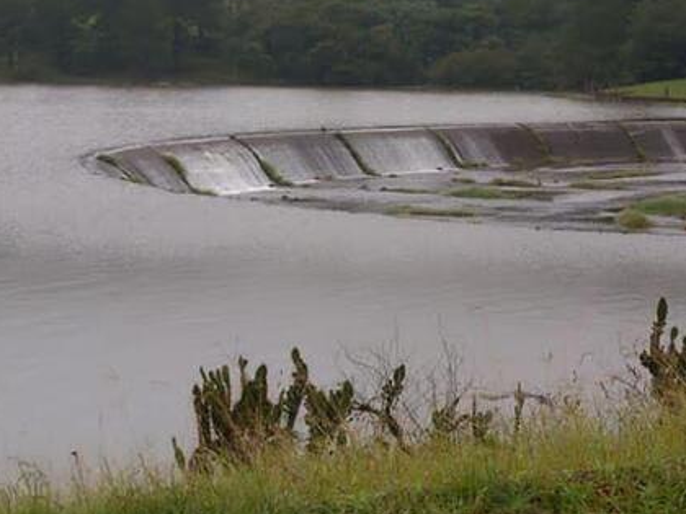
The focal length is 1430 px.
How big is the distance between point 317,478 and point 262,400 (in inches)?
91.9

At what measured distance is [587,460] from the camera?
5.67m

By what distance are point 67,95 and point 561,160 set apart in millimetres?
37073

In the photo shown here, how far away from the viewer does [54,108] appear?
5936 cm

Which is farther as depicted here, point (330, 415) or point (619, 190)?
point (619, 190)

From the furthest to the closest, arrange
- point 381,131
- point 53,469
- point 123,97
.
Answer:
point 123,97 > point 381,131 > point 53,469

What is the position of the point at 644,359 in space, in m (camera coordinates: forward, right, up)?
(9.35, 1.94, -0.66)

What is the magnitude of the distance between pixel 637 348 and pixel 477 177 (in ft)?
70.5

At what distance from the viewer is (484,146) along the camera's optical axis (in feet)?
134

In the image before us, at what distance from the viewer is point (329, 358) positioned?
47.5 feet

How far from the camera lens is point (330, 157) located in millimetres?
36652

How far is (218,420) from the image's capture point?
8020 millimetres

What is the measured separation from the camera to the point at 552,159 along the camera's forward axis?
135 feet

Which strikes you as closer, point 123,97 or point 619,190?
point 619,190

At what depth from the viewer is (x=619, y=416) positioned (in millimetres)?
7487

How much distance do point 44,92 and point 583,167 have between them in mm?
42393

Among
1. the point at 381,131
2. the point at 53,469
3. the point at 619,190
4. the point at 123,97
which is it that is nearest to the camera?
the point at 53,469

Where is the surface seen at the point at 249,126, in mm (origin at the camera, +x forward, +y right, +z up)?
(49120, -3257, 4526)

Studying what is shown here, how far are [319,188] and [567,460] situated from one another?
89.5 ft

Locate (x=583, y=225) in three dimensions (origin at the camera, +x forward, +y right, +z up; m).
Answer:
(26.22, 4.38, 0.58)

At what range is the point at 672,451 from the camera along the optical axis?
5742 mm

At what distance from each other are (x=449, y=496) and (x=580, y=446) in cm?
132
